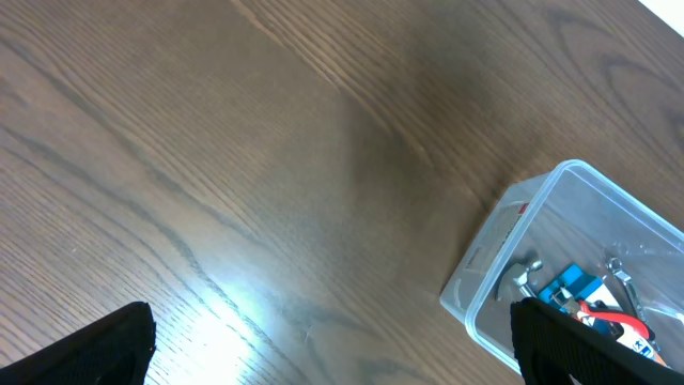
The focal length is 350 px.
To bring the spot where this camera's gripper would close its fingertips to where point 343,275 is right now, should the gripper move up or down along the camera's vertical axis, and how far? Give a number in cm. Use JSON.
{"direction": "down", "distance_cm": 5.5}

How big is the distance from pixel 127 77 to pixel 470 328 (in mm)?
421

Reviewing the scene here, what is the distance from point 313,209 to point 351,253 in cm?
6.3

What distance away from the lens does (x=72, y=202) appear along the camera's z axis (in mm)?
351

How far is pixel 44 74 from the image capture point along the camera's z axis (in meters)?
0.361

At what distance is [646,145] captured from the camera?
1.397ft

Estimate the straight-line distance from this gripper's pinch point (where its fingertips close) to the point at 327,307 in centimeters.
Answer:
28.6

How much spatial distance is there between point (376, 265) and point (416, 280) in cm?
4.7

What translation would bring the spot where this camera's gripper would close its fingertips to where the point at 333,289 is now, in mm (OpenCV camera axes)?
(-10, 69, 274)

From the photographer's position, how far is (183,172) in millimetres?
366

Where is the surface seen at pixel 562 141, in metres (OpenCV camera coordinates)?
(0.263, -0.062, 0.415)

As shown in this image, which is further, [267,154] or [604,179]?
[267,154]

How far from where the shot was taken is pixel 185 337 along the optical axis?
1.147 ft

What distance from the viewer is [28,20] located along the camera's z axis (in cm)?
36.5

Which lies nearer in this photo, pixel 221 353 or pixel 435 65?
pixel 221 353

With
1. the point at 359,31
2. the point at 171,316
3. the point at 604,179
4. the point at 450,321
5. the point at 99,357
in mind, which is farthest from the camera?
the point at 359,31

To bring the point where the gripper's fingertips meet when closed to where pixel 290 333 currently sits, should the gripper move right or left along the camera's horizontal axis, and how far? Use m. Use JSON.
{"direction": "left", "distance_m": 0.056}

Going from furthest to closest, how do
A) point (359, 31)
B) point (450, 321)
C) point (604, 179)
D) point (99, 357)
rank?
point (359, 31), point (450, 321), point (604, 179), point (99, 357)

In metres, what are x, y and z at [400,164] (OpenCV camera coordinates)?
(0.062, -0.032, 0.391)

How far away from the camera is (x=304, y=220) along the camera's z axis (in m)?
0.374

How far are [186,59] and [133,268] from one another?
0.754 ft

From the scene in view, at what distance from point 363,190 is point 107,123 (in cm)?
28.2

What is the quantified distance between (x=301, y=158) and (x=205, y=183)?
0.105 meters

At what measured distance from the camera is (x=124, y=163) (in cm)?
36.1

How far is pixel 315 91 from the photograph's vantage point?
1.280ft

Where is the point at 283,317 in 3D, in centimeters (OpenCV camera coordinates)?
(-6.4, 13.0, 36.1)
